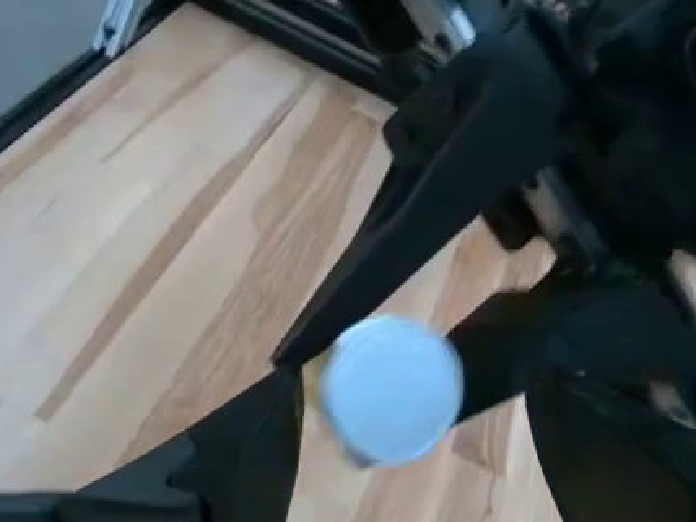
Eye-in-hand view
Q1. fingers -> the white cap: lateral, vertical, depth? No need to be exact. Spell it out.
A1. Left one centimetre, up one centimetre, back one centimetre

